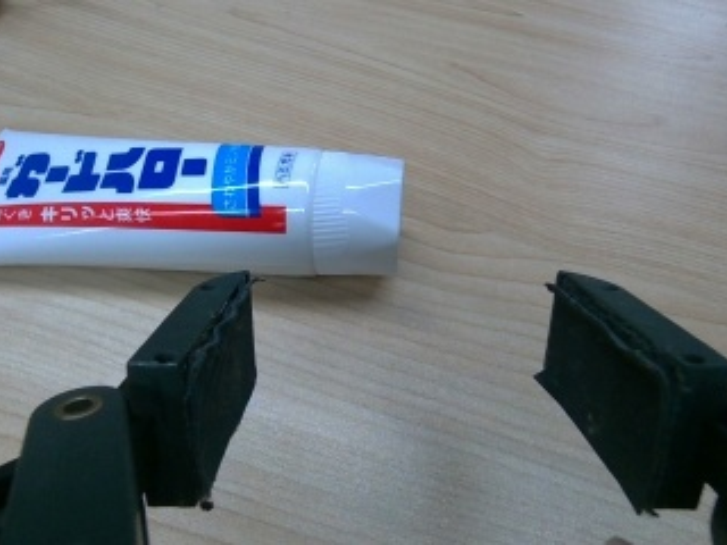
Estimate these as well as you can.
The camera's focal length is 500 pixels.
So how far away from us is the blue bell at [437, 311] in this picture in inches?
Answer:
Not visible.
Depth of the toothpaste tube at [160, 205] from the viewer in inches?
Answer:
5.6 inches.
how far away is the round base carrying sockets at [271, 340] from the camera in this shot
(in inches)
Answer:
Not in frame.
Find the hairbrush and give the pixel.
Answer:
No hairbrush in this image.
